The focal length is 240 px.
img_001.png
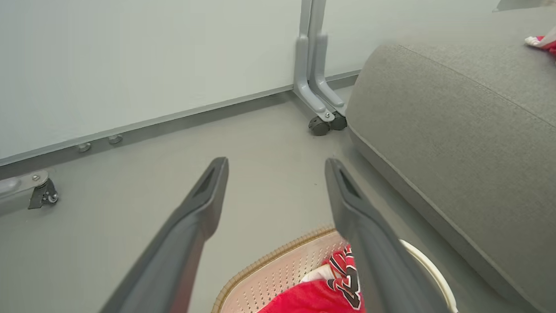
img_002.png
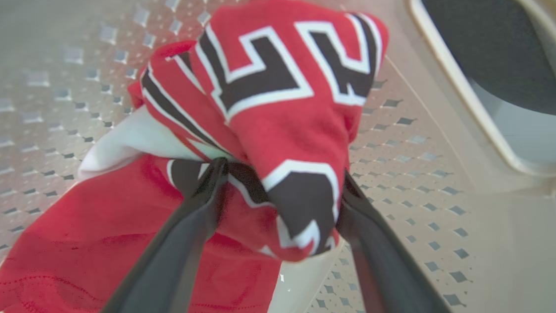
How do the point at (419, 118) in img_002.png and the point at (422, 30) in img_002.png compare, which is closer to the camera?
the point at (422, 30) in img_002.png
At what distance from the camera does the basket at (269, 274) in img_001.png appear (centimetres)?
around 37.7 cm
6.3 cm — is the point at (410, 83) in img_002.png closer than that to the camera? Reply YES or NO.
NO
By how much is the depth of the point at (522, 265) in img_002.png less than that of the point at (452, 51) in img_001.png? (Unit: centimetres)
28.6 cm
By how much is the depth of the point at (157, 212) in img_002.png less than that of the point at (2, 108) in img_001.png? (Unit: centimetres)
34.7 cm
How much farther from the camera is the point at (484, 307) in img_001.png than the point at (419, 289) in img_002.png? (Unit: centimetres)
39.5 cm
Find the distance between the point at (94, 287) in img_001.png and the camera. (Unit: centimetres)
around 44.9 cm
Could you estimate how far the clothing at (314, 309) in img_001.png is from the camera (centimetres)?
around 41.4 cm
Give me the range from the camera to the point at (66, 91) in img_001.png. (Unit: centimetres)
around 52.2 cm
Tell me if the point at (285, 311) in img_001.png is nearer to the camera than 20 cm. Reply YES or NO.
NO
